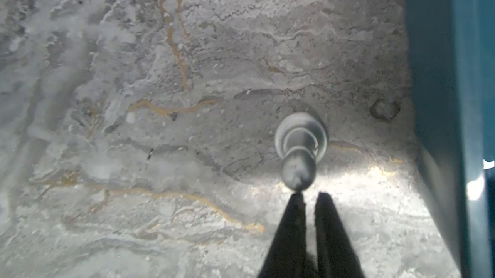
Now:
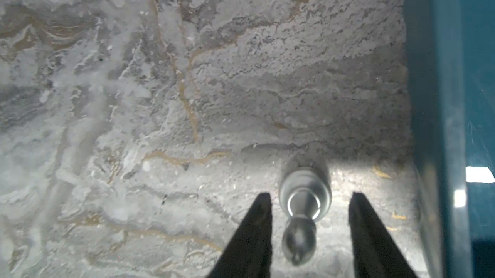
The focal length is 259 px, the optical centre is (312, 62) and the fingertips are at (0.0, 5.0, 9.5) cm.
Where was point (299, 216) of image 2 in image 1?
[297, 148]
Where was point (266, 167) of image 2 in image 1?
[260, 114]
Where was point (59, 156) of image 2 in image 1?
[31, 110]
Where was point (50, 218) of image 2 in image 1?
[20, 180]
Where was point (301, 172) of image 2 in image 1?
[297, 117]
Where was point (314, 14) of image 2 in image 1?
out of view
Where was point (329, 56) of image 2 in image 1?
out of view
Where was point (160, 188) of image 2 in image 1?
[146, 141]
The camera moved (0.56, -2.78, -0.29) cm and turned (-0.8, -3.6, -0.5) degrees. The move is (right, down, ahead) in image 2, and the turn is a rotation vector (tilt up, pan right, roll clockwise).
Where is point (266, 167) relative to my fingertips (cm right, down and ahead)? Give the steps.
Same point in image 1: (260, 114)
Lens distortion: small
Corrected for the turn = (260, 114) rotated by (0.8, 3.6, 0.5) degrees = (276, 109)
Shift in y = 109 - 167 = -58 px
Pixels from centre = 109 - 62 = 47 px
Depth = (focal length * move down - pixels from centre * move ahead) / shift = (259 * (-2.78) - 47 * (-0.29)) / (-58) = (-720.02 - (-13.63)) / (-58) = -706.39 / (-58) = 12.2 cm
Right of the camera ≈ -2.2 cm
Down from the camera ≈ 4.6 cm
From the fingertips = (right, down, depth) - fingertips = (-2.2, 4.6, 12.2) - (0.0, 5.0, 9.5) = (-2.2, -0.4, 2.7) cm
Would the fingertips close on that exact spot? no
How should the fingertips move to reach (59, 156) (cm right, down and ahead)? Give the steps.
Same point in image 1: (31, 110)
Lens distortion: small
Corrected for the turn = (31, 110) rotated by (0.8, 3.6, 0.5) degrees = (64, 101)
Shift in y = 101 - 156 = -55 px
Pixels from centre = 101 - 62 = 39 px
Depth = (focal length * move down - pixels from centre * move ahead) / shift = (259 * (-2.78) - 39 * (-0.29)) / (-55) = (-720.02 - (-11.31)) / (-55) = -708.71 / (-55) = 12.9 cm
Right of the camera ≈ -12.7 cm
Down from the camera ≈ 4.4 cm
From the fingertips = (right, down, depth) - fingertips = (-12.7, 4.4, 12.9) - (0.0, 5.0, 9.5) = (-12.7, -0.6, 3.4) cm
Would the fingertips close on that exact spot? no
